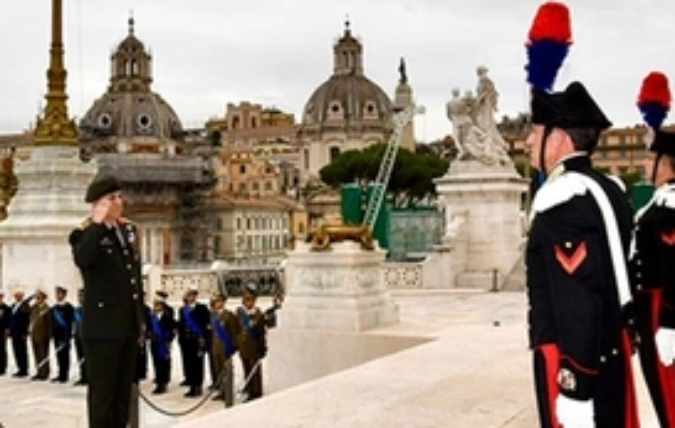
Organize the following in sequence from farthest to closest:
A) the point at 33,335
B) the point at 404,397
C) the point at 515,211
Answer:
the point at 515,211 → the point at 33,335 → the point at 404,397

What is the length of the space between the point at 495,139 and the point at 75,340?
12105 millimetres

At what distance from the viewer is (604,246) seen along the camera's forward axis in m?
3.04

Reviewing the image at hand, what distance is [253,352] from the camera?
12845 mm

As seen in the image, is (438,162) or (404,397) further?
(438,162)

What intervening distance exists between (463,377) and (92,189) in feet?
14.3

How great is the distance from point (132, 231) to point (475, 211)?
16067mm

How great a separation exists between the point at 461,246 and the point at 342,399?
14454 millimetres

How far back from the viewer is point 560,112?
3.36 m

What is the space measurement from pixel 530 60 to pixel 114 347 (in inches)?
140

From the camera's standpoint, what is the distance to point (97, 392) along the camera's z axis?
220 inches

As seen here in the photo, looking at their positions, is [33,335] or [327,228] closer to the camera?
[327,228]

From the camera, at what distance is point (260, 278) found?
2851cm

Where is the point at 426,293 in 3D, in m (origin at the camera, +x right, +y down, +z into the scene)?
(2.21, 1.94, 20.08)

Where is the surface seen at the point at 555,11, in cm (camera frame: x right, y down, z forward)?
(106, -99, 390)

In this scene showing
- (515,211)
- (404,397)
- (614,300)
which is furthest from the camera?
(515,211)

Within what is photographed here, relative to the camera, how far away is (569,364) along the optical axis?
2896 millimetres

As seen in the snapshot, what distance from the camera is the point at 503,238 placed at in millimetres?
21397

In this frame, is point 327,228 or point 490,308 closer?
point 327,228

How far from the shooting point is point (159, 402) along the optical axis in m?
13.1

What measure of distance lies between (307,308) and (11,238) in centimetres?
875

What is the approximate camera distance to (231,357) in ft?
38.8

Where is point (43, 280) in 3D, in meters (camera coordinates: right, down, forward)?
(-6.03, 1.36, 17.02)
